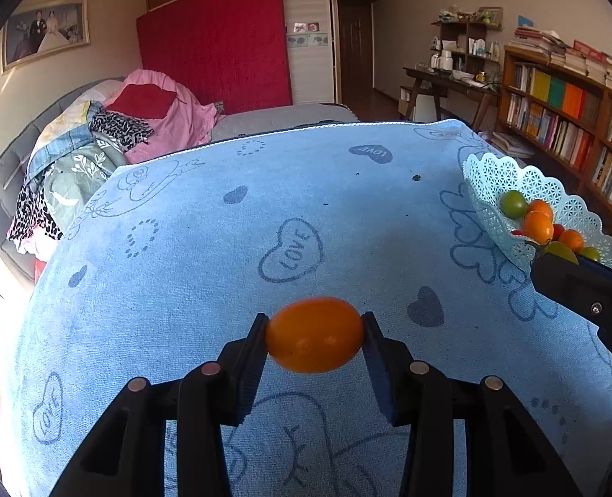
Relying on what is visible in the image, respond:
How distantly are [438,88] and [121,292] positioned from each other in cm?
302.0

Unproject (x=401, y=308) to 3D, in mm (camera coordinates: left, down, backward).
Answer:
(-73, 46, -184)

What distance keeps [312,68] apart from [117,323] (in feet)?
11.088

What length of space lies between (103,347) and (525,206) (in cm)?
46.1

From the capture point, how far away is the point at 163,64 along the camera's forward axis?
214.9 cm

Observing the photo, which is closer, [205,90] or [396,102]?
[205,90]

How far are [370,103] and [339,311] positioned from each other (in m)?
4.227

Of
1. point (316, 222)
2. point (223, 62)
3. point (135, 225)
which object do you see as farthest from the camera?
point (223, 62)

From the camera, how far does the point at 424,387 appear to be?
65mm

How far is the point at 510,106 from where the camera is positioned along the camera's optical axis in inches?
43.80

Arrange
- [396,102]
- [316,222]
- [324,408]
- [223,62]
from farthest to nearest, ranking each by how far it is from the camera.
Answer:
[396,102]
[223,62]
[316,222]
[324,408]

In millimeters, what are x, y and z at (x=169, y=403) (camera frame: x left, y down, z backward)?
(43, 48, -62)

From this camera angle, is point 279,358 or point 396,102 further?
point 396,102

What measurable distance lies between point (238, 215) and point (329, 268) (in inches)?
4.99

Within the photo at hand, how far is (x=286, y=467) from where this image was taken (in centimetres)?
11.0

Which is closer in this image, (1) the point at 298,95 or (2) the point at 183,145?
(2) the point at 183,145

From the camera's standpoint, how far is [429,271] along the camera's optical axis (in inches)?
8.10

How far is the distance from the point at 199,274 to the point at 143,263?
0.253 feet

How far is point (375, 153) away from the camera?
37.0 cm

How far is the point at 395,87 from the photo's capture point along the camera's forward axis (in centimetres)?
345.1

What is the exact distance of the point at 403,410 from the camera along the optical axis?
6.1 centimetres

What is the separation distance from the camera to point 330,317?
104 millimetres

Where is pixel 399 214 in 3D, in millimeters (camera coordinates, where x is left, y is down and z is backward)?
(-100, -37, -261)
